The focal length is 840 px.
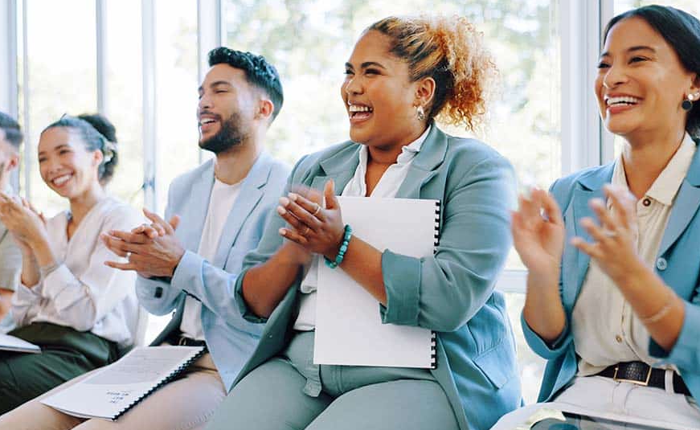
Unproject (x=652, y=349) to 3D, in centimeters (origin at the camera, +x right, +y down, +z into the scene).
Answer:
(51, 23, 143)

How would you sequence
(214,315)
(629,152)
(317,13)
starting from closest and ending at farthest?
(629,152) → (214,315) → (317,13)

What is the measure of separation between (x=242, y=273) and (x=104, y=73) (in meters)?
2.27

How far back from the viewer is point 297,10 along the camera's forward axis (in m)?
3.42

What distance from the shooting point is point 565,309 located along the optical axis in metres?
1.72

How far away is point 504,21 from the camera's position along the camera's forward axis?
8.91 ft

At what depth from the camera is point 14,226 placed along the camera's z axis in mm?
2761

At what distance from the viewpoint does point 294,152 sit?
11.3 feet

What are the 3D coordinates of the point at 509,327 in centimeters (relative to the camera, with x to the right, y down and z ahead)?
(38, 27, 200)

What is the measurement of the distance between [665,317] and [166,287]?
150cm

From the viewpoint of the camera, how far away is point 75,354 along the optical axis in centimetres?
265

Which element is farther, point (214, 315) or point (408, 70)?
point (214, 315)

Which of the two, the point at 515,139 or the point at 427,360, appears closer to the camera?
the point at 427,360

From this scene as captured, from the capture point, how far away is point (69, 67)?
13.8 feet

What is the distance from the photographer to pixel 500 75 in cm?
220

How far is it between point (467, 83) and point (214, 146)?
2.84 ft

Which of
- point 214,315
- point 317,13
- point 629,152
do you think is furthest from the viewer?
point 317,13

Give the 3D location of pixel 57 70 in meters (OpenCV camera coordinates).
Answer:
(-1.49, -0.74, 4.28)

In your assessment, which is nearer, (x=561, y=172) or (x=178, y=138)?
(x=561, y=172)

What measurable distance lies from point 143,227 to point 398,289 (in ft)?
2.82

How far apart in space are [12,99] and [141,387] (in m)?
2.91

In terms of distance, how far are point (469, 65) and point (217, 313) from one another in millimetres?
943

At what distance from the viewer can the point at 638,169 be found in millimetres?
1730
